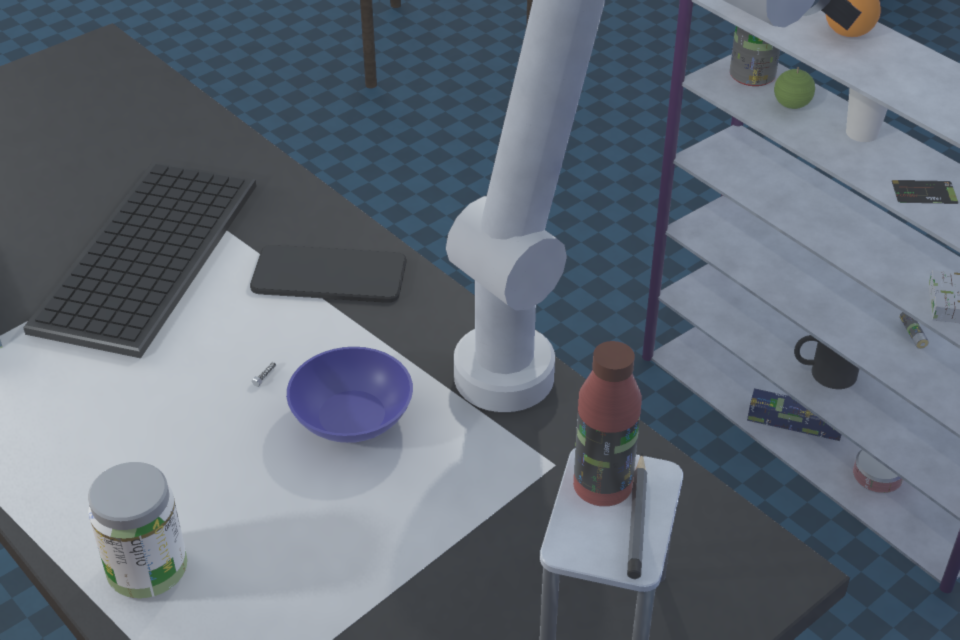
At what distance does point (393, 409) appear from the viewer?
1.356 m

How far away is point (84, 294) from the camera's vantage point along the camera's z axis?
1.471 metres

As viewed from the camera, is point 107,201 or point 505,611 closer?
point 505,611

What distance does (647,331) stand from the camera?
2.604 meters

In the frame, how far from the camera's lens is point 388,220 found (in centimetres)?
296.9

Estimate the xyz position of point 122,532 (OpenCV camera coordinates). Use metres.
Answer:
(-0.289, 0.172, 1.143)

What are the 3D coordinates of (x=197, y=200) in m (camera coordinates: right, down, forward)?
(-0.320, -0.135, 1.596)

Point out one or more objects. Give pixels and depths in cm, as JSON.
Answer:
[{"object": "jar", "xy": [137, 530], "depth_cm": 114.4}, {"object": "bottle", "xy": [607, 427], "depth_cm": 104.6}]

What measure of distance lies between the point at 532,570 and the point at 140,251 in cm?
59.0

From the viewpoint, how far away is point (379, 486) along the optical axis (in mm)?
1297

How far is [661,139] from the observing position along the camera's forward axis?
10.466 ft

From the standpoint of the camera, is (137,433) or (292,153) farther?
(292,153)

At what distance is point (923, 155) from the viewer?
6.879 feet

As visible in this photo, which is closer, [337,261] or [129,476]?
[129,476]

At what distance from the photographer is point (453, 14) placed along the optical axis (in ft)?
11.823

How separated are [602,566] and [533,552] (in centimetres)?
18.5

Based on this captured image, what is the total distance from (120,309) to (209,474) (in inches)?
9.59

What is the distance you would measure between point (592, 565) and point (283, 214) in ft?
2.266
